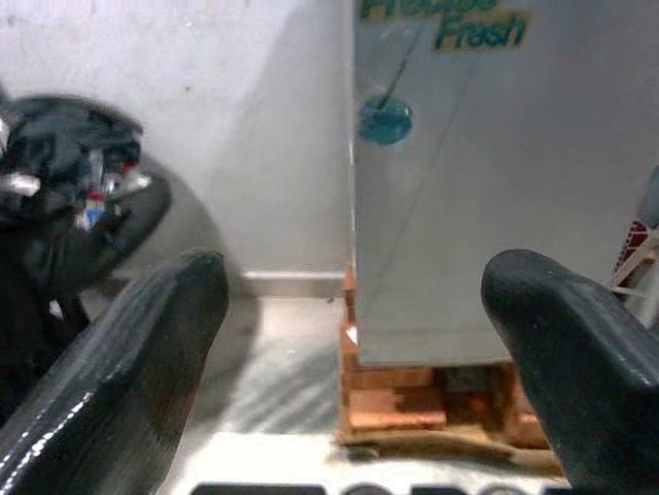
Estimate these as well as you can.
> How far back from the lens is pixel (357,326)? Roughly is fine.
0.78 m
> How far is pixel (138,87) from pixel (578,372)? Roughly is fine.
1.13 m
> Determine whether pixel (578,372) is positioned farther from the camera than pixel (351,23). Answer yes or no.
no
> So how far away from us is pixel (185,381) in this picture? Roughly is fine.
0.08 m
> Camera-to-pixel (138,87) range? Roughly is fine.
1.00 m
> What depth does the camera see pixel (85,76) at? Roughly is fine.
0.99 m
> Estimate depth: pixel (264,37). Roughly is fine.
0.94 m
